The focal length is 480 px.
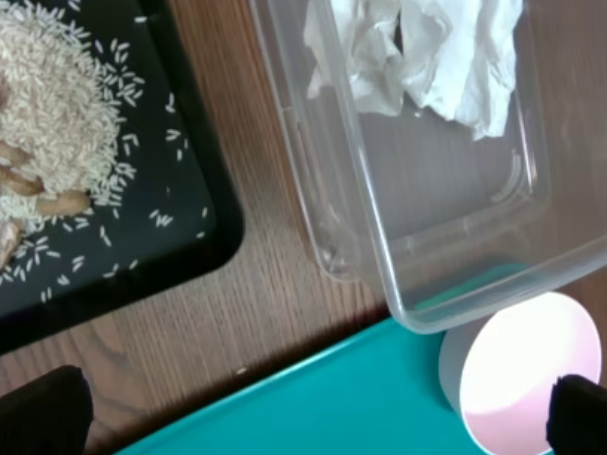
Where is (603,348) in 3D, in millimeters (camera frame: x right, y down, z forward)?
(262, 106, 410)

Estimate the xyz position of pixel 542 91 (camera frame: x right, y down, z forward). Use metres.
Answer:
(0.170, -0.097, 0.335)

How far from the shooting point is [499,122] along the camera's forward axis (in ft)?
0.909

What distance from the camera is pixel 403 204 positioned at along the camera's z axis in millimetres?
330

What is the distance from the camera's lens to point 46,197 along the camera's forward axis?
0.258 meters

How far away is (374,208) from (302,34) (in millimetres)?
116

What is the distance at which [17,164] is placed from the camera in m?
0.245

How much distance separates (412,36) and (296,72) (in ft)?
0.237

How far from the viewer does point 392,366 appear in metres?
0.343

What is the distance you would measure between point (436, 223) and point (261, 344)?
0.147 m

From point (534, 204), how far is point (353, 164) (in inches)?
8.25

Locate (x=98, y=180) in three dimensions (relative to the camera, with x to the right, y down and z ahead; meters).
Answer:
(-0.112, -0.026, 0.268)

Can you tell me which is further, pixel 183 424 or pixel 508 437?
pixel 508 437

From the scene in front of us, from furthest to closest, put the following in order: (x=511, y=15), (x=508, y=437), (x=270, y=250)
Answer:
(x=508, y=437) → (x=270, y=250) → (x=511, y=15)

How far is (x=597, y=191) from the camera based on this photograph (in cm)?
30.2

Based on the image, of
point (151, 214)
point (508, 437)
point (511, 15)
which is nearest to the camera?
point (511, 15)

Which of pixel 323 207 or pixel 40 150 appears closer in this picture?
pixel 40 150

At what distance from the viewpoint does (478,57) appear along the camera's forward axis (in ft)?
0.854

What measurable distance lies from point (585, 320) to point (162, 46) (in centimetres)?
32.9

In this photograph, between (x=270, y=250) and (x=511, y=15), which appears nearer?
(x=511, y=15)

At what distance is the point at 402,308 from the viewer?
221mm

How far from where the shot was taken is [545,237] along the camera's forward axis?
35.1cm

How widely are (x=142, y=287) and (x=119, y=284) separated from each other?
12 mm
